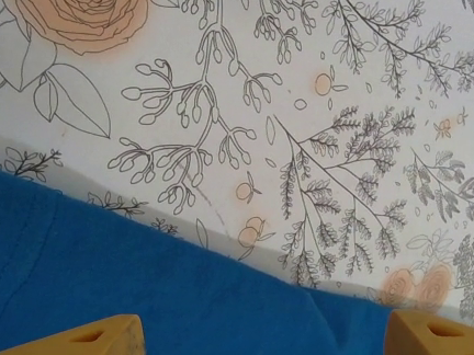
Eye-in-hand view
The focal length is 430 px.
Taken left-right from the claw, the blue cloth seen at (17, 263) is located 2.6 inches to the left.
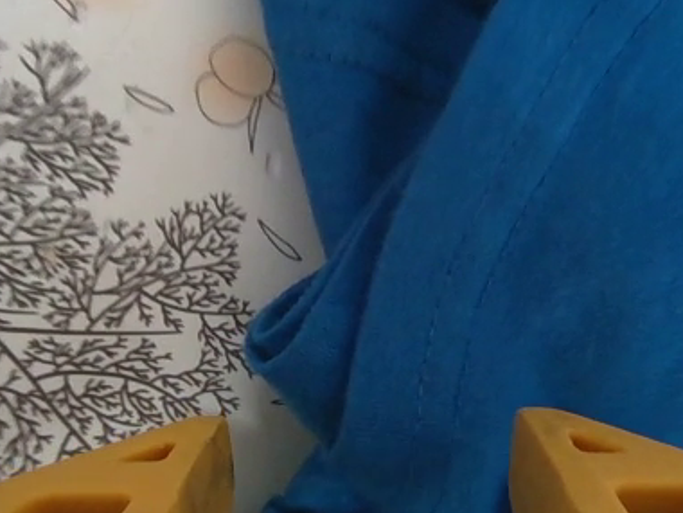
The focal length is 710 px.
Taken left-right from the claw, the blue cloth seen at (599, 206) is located 1.2 inches to the right.
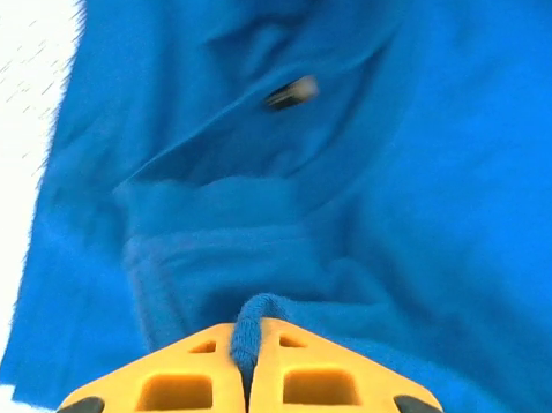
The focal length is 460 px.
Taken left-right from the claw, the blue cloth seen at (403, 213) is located 2.4 inches to the right.
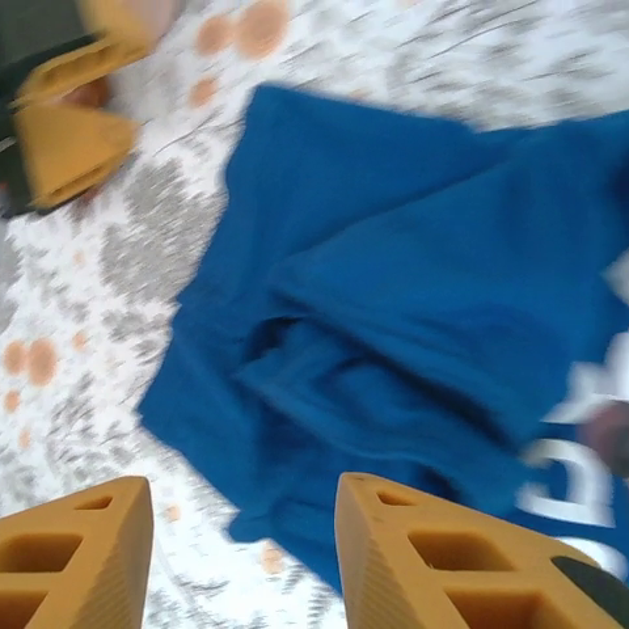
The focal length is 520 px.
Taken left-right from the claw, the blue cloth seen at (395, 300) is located 2.5 inches to the right.
